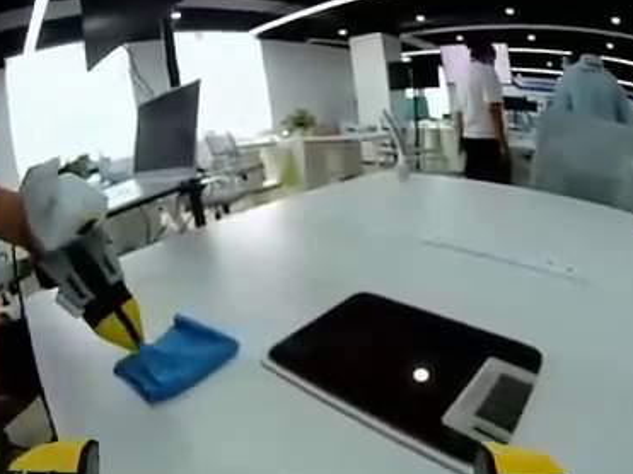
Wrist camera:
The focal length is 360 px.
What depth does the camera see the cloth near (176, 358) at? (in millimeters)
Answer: 310
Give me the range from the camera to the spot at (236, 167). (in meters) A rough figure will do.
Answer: 4.00
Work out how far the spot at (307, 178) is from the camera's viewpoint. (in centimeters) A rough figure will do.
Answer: 443
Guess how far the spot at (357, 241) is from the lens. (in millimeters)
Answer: 619
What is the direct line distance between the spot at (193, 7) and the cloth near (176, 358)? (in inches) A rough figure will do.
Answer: 203
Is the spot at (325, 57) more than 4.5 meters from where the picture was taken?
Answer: Yes.
